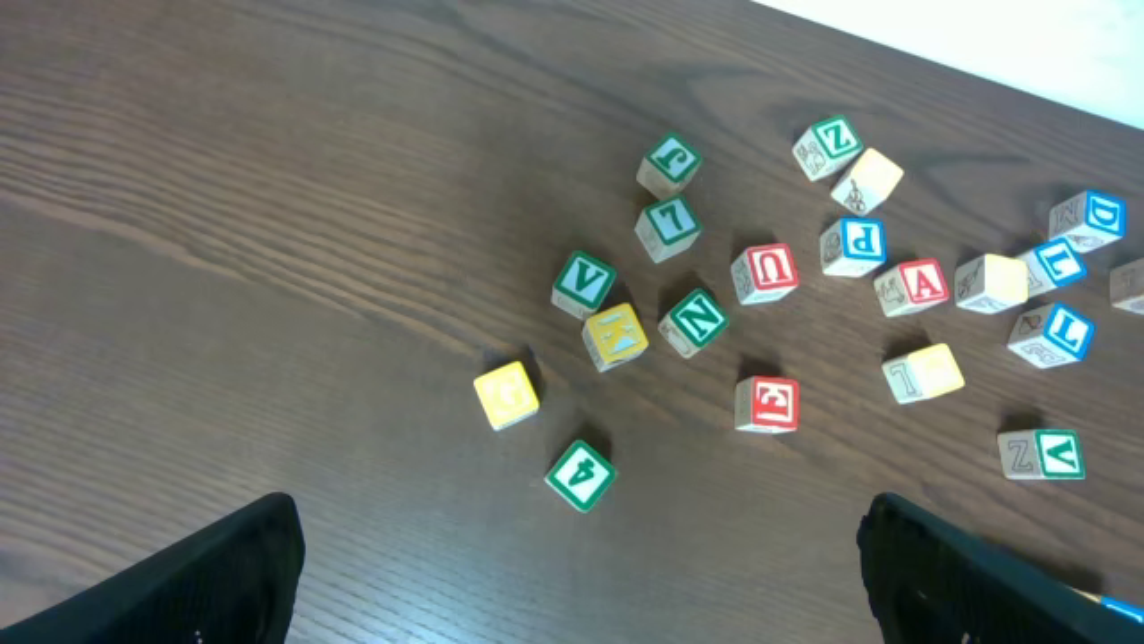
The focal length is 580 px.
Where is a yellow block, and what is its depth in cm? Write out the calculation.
Pixel: (510, 403)
Edge pixels: (482, 405), (532, 385)
Size in pixels = √((532 - 482)² + (405 - 385)²) = 54 px
Physical size ≈ 3.1 cm
Distance from the camera = focal length × physical size / size in pixels = 580 × 3.1 / 54 = 33.3 cm
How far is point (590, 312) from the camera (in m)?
0.359
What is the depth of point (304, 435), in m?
0.350
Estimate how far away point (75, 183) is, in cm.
37.9
